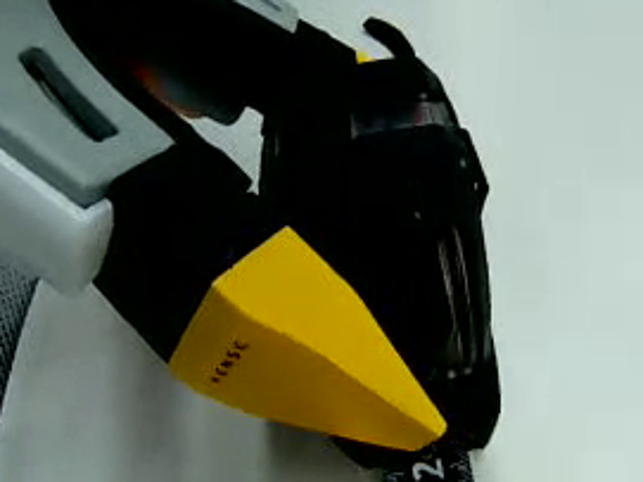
Of the surface at (456, 478) and the surface at (295, 286), which has the smaller depth?
The surface at (295, 286)

Checking: how far is the surface at (338, 29) from my camera right now? Report lengths in cm.
32.9 centimetres

Is the gap between the camera and the surface at (264, 359) smaller than 4 centimetres?
No

Could you check which is nearer to the camera, the surface at (345, 369) or the surface at (535, 416)?
The surface at (345, 369)

Give me the depth of the surface at (250, 307). Report lengths in cm.
8.1 centimetres

What is the Euclidean distance between the surface at (345, 369) and the surface at (338, 29)? Report lengths in cm.
29.6 centimetres

